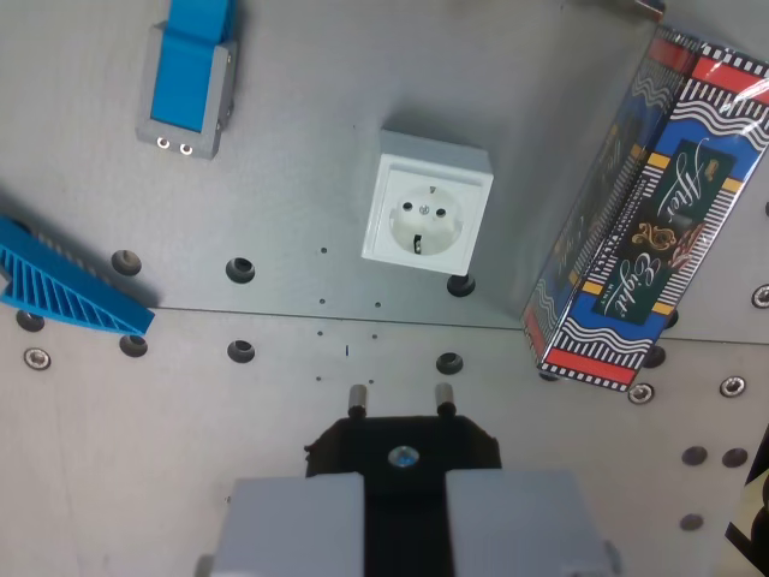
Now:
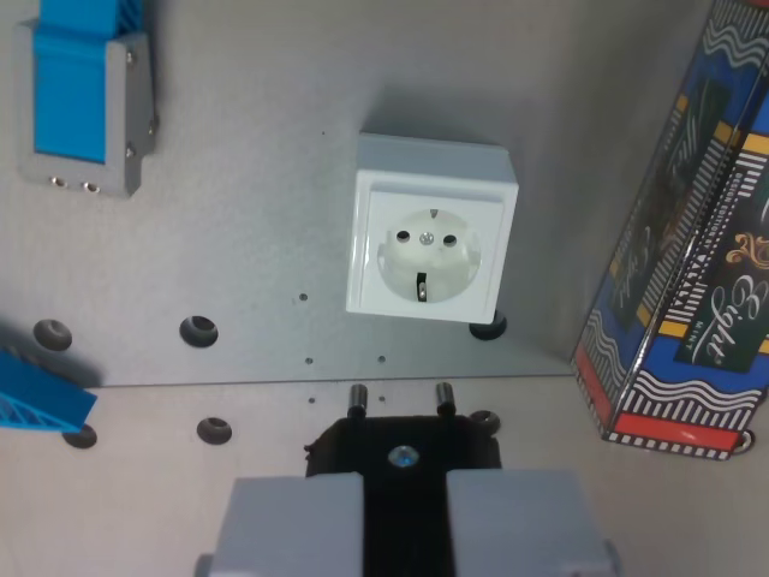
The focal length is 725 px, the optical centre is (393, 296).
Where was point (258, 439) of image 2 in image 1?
[275, 361]
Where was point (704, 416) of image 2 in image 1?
[611, 356]
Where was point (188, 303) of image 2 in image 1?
[234, 248]
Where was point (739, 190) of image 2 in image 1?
[643, 192]
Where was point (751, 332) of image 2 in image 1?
[647, 295]
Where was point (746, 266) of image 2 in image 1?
[646, 246]
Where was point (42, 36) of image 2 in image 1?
[168, 36]
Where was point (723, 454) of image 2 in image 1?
[623, 387]
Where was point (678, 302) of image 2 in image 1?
[597, 268]
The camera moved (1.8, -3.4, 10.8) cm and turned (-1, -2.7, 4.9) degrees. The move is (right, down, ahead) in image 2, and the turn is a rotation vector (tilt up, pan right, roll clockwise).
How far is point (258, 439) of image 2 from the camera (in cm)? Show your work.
Match in image 1: (275, 361)
Lens distortion: small
Corrected for the turn = (275, 361) rotated by (1, 2.7, -4.9) degrees = (315, 356)
Disparity in y = 356 - 439 = -83 px
Pixels from centre = 356 - 296 = 60 px
Depth = (focal length * move down - pixels from centre * move ahead) / disparity = (725 * (-3.4) - 60 * 10.8) / (-83) = (-2465 - 648) / (-83) = -3113 / (-83) = 37.5 cm
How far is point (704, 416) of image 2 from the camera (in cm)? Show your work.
Match in image 1: (611, 356)
Lens distortion: small
Corrected for the turn = (611, 356) rotated by (1, 2.7, -4.9) degrees = (652, 324)
Disparity in y = 324 - 416 = -92 px
Pixels from centre = 324 - 296 = 28 px
Depth = (focal length * move down - pixels from centre * move ahead) / disparity = (725 * (-3.4) - 28 * 10.8) / (-92) = (-2465 - 302.4) / (-92) = -2767.4 / (-92) = 30.1 cm
